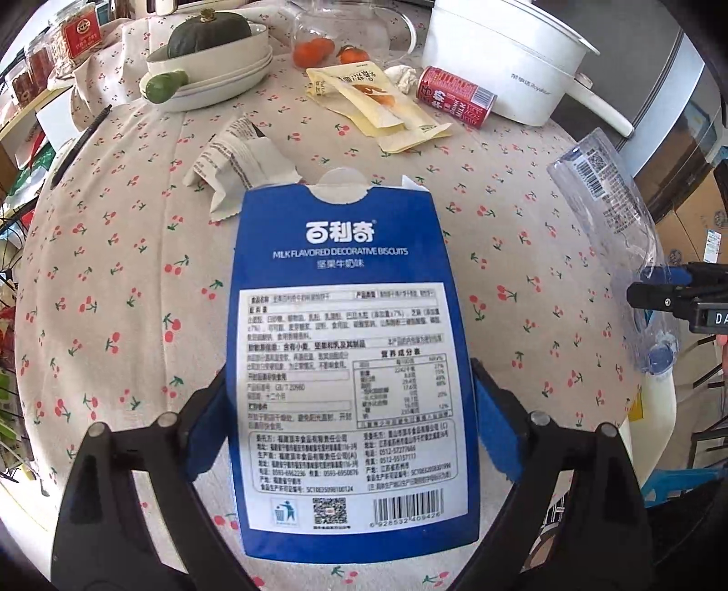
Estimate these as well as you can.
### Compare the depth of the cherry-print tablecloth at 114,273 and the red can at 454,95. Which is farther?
My answer is the red can.

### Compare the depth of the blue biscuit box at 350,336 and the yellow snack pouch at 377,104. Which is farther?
My answer is the yellow snack pouch.

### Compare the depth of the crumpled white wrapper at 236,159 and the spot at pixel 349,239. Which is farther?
My answer is the crumpled white wrapper at 236,159.

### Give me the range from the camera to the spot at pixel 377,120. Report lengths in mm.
That's 214 millimetres.

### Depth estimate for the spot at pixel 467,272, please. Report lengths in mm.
173 millimetres or so.

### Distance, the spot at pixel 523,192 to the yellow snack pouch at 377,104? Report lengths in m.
~0.163 metres

